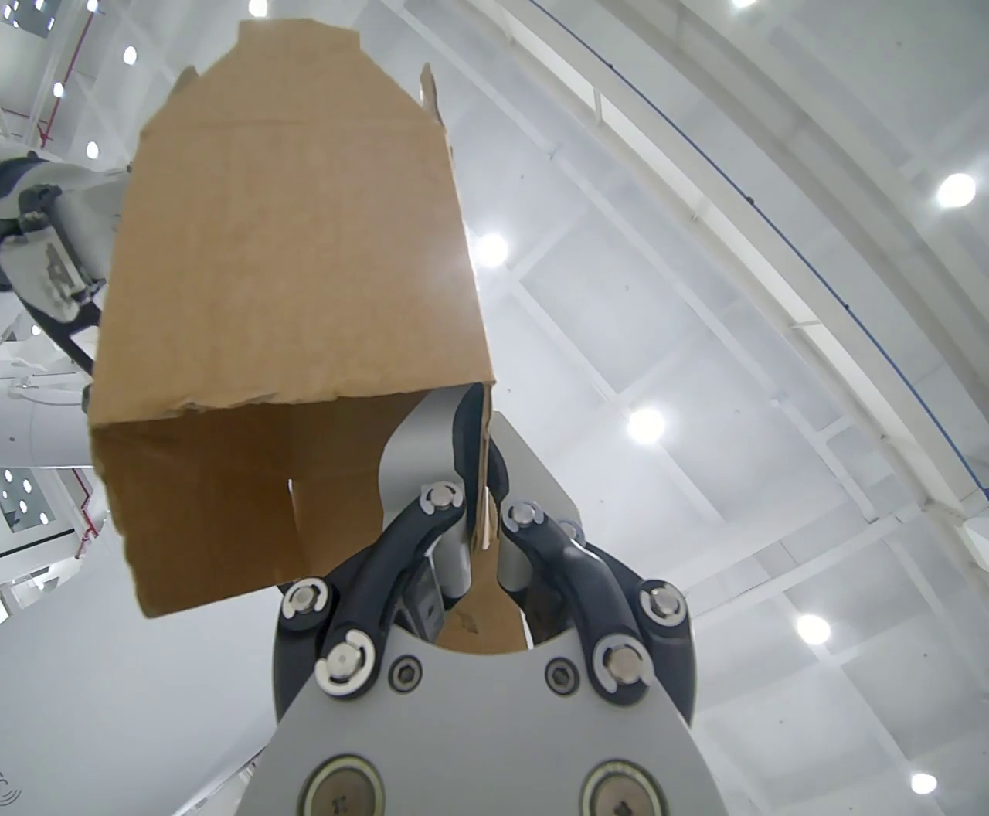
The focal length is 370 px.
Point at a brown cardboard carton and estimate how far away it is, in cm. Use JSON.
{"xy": [290, 296], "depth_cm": 10.4}
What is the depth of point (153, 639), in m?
0.281
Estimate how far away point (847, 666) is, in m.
3.875
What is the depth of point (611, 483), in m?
5.012
